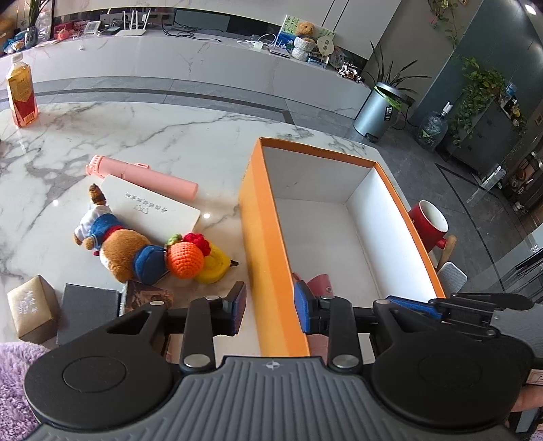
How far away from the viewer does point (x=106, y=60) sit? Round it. 112 centimetres.
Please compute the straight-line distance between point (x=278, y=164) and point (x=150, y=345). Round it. Estimated: 32 centimetres.
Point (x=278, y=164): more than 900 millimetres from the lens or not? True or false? false
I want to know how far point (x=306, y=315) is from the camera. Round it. The depth is 10 centimetres.
